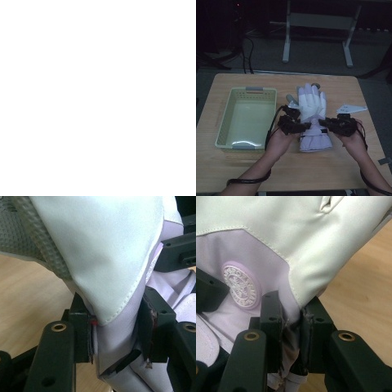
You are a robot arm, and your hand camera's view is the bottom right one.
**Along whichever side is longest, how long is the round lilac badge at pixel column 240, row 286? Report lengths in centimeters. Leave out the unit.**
2.9

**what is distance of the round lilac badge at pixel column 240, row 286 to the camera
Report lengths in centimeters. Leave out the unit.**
10.3

